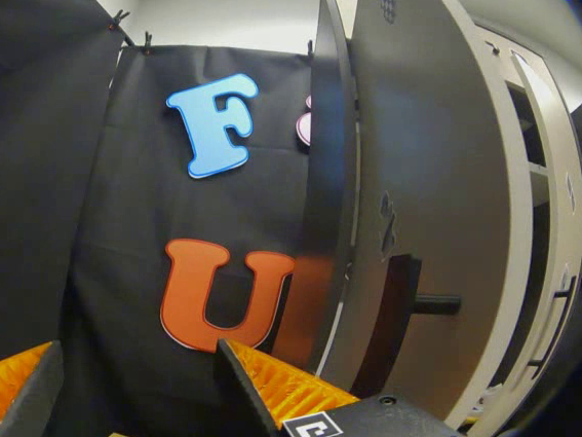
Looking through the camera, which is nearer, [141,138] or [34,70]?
[34,70]

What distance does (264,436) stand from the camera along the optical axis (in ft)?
0.271

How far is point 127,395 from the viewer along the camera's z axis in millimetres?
669

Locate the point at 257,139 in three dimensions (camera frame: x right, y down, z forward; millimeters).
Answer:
(-86, -246, 889)

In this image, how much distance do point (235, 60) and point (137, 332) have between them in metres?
0.956

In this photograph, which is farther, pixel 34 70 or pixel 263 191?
pixel 263 191

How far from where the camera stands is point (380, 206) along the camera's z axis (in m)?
0.329

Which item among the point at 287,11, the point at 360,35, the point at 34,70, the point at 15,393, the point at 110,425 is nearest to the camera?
the point at 15,393

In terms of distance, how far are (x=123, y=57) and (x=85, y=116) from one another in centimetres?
33.9

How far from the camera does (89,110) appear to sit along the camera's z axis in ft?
2.285

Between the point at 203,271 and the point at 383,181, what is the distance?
0.573 m

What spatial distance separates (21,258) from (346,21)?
0.804 m

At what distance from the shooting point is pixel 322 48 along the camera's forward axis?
18.97 inches

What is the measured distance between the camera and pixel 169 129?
0.856 meters

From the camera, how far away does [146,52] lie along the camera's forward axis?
0.887 m

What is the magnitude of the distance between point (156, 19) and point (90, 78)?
109.0 cm

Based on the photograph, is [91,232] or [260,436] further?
[91,232]

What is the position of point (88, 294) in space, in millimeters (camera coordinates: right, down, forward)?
(-470, 222, 663)

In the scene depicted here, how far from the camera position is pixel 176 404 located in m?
0.683

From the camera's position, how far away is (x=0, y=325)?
1.485ft

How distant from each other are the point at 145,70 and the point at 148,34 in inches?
7.42

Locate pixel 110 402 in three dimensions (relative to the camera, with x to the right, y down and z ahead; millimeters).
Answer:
(-415, 582, 660)

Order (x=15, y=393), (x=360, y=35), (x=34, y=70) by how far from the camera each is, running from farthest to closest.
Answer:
(x=34, y=70) → (x=360, y=35) → (x=15, y=393)
